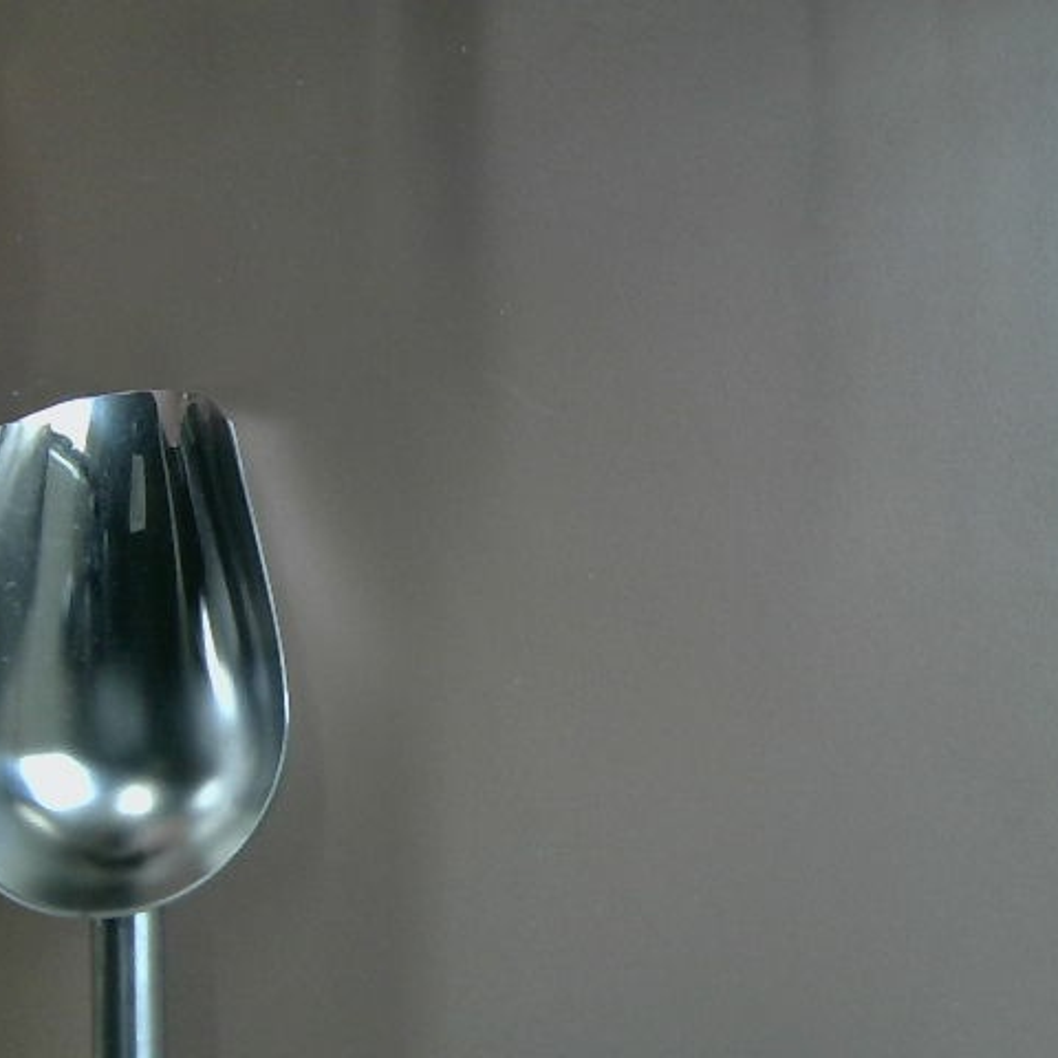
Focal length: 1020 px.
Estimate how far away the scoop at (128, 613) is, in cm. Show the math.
Physical span ≈ 15.0 cm
Endpoints: (78, 916), (166, 390)
Span in pixels = √((166 - 78)² + (916 - 390)²) = 533 px
Distance from the camera = focal length × physical span / span in pixels = 1020 × 15.0 / 533 = 28.7 cm
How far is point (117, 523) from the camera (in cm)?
29.0
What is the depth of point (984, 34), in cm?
31.0
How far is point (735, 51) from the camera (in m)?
0.310
